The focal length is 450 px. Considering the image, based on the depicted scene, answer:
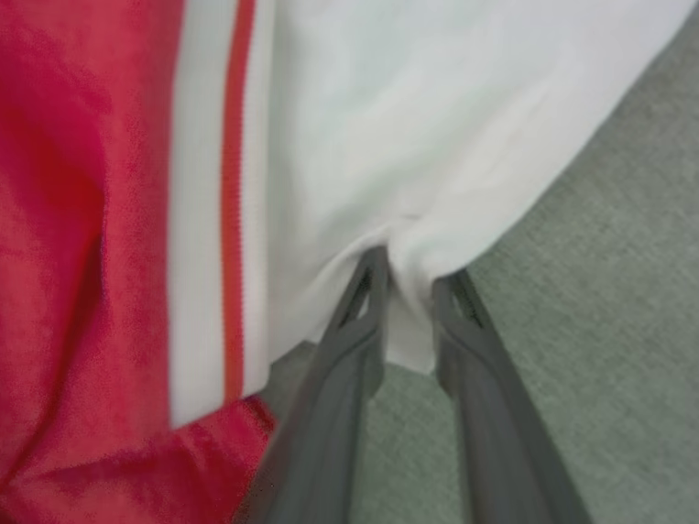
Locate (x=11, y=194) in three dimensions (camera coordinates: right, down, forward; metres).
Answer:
(-0.063, -0.013, 0.089)

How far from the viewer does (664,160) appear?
0.086 meters

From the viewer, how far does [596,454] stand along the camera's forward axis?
0.105m

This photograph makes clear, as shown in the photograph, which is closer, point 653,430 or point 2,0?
point 2,0

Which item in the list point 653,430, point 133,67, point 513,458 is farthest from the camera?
point 653,430

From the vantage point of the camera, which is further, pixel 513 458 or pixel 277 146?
pixel 277 146

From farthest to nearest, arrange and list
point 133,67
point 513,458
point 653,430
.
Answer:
point 653,430, point 133,67, point 513,458

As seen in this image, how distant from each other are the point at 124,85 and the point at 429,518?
0.376ft

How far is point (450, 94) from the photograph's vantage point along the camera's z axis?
0.084m

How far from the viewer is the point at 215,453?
10.7 cm

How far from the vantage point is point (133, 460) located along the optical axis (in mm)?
105

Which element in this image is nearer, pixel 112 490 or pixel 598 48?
pixel 598 48

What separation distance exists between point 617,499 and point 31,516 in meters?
0.141

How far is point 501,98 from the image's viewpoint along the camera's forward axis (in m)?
0.085

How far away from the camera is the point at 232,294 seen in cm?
9.2

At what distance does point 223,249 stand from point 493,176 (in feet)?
0.183

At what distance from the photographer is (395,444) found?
0.103 meters

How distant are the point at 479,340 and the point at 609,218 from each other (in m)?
0.044

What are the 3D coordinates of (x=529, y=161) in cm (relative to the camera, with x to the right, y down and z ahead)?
(3.7, -2.1, 8.6)

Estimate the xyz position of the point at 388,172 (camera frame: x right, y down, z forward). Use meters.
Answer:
(0.008, -0.018, 0.089)

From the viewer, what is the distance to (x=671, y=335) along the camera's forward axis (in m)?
0.097

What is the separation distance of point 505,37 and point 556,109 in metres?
0.018

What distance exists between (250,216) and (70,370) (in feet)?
0.166
